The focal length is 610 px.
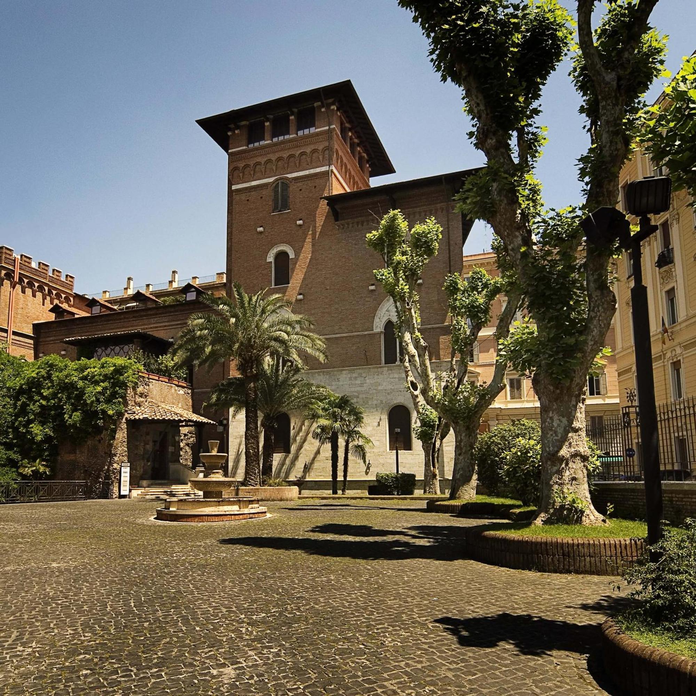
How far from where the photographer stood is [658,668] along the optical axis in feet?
11.3

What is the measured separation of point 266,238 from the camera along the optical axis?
36188mm

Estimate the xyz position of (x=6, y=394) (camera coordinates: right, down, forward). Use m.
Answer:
(-15.82, 2.14, 28.22)

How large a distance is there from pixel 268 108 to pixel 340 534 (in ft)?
102

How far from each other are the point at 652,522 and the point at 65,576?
260 inches

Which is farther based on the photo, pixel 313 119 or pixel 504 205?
pixel 313 119

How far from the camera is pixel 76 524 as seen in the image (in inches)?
553

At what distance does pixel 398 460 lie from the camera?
101 ft

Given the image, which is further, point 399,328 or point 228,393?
point 228,393

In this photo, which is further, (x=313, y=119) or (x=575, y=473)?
(x=313, y=119)

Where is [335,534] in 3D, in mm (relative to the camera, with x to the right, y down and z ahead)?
(-230, 3560, 11648)

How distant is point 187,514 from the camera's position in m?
14.6

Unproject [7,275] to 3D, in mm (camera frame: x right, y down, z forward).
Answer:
(-21553, -4619, 38562)

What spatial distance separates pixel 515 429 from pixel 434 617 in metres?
13.3

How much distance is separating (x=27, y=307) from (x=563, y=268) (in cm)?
3955

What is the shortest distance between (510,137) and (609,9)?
2.27m

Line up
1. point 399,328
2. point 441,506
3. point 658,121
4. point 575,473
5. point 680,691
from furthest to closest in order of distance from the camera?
point 399,328 → point 441,506 → point 575,473 → point 658,121 → point 680,691

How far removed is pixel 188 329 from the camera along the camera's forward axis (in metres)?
27.5

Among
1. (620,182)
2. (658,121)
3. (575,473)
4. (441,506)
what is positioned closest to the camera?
(658,121)

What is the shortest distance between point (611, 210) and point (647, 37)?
4687 mm

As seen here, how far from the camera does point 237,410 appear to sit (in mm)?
29703

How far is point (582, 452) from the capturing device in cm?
899

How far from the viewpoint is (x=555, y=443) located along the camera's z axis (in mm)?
8953
